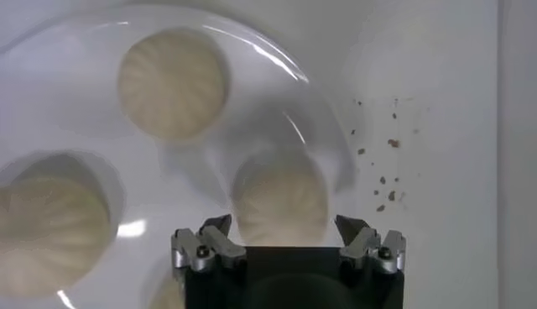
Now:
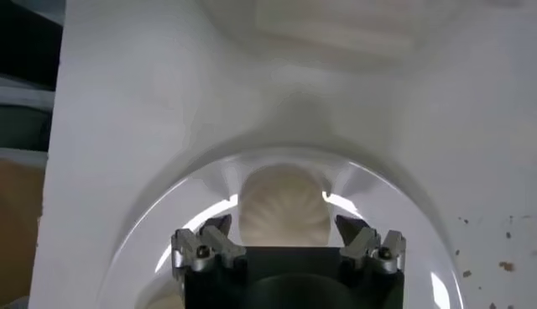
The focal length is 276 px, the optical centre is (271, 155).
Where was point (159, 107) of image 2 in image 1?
out of view
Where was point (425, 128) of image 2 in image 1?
[320, 12]
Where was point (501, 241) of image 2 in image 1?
[389, 121]
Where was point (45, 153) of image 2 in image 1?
out of view
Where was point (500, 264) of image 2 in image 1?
[388, 142]
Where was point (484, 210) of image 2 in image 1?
[375, 93]
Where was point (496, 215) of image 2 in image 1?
[384, 97]
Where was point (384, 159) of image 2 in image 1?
[281, 41]
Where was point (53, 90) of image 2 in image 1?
out of view
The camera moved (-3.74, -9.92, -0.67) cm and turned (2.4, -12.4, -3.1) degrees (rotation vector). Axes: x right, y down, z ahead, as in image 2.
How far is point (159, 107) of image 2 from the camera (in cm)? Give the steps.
Match in image 1: out of view, so can't triangulate
Depth by eye ≈ 25.7 cm
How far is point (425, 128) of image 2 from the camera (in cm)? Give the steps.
Match in image 1: (320, 12)
Lens distortion: small
Corrected for the turn = (320, 12) rotated by (-2.4, 12.4, 3.1) degrees = (391, 22)
Parallax in y = 22 − 128 = -106 px
Pixels from centre = 22 − 155 = -133 px
Depth = (focal length × move down − pixels from centre × move ahead) ÷ parallax = (276 × (-9.92) − (-133) × (-0.67)) ÷ (-106) = (-2737.92 − 89.11) ÷ (-106) = -2827.03 ÷ (-106) = 26.7 cm
